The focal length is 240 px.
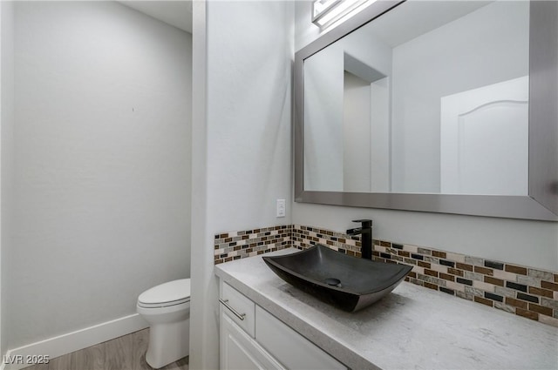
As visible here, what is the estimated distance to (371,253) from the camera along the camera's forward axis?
1137mm

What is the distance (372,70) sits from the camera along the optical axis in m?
1.20

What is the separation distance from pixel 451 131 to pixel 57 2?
8.72 feet

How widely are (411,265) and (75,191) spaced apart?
7.37ft

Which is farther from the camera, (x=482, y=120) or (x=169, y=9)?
(x=169, y=9)

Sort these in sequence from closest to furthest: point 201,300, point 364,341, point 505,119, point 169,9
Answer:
1. point 364,341
2. point 505,119
3. point 201,300
4. point 169,9

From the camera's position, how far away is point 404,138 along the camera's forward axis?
3.52 ft

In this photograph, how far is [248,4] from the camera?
136 cm

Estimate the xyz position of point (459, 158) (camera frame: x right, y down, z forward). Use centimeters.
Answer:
(70, -10, 91)

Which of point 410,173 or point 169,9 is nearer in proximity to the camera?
point 410,173

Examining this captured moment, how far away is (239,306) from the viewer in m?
1.05

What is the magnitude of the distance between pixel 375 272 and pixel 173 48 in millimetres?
2521

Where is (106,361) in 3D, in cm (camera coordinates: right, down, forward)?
(-122, 126, 167)

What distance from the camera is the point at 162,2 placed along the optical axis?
1.95m

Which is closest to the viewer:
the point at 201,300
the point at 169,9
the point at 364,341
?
the point at 364,341

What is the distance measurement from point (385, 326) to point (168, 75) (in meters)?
2.49

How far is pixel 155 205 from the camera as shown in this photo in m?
2.14

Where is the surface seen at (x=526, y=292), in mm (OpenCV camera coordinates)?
(790, 343, 753)

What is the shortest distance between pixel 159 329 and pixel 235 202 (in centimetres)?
109

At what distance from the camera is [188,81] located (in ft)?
7.61

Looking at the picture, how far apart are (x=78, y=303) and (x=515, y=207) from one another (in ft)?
8.74

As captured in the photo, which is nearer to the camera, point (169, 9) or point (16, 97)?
point (16, 97)

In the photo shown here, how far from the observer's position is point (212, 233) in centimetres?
123
